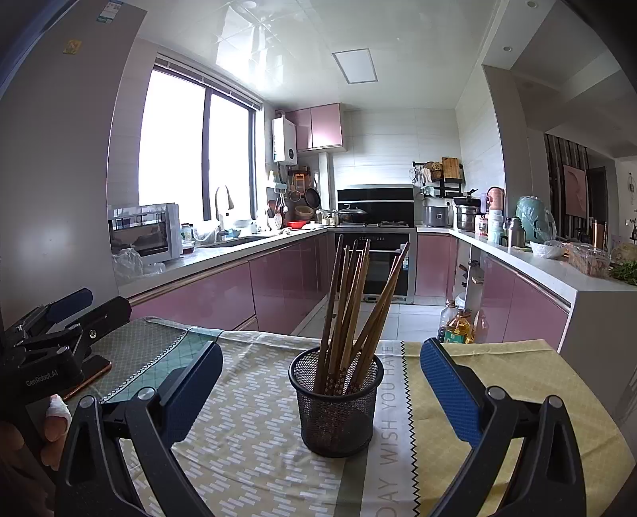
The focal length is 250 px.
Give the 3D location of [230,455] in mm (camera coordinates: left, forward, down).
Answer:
(96, 198, 196)

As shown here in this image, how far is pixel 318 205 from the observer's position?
2.894m

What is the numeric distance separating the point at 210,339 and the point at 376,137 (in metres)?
2.892

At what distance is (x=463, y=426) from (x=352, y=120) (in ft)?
10.481

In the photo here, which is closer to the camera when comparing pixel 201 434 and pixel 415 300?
pixel 201 434

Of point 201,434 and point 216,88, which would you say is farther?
point 216,88

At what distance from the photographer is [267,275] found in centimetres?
142.5

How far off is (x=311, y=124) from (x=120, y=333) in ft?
9.254

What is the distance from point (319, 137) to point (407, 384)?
109.96 inches

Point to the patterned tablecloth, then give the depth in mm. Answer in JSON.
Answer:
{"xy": [254, 402], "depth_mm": 291}

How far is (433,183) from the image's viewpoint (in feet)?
7.946

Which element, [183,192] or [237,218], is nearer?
[183,192]

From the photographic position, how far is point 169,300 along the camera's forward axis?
0.737m

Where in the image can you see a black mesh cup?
(336, 402)

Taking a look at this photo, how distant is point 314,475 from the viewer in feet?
0.591

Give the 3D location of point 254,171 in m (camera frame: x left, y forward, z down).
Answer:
(0.669, 2.313, -1.074)

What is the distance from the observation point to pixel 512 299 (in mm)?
759

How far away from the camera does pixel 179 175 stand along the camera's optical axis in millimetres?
1422

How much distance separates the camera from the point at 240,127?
203.8cm
